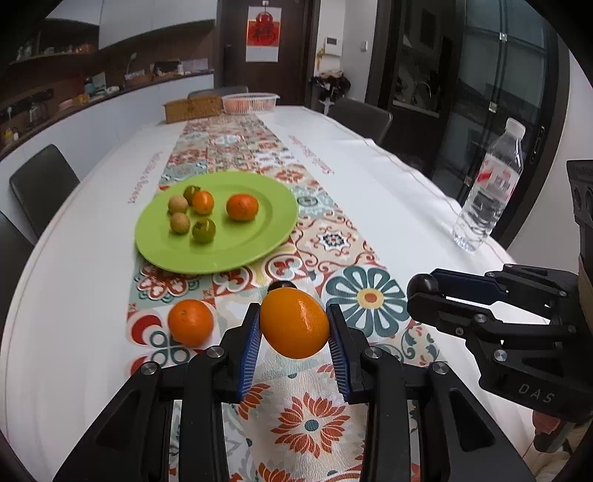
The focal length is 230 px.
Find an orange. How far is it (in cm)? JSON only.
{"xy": [293, 322], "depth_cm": 10.2}
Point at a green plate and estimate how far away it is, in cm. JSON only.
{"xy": [239, 243], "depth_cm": 25.2}
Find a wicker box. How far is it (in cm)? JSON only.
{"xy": [204, 106], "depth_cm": 76.8}
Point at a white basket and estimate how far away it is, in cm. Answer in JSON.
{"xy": [254, 102], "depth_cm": 80.8}
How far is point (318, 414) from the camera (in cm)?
13.7
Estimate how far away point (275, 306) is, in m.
0.107
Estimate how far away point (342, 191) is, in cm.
36.7
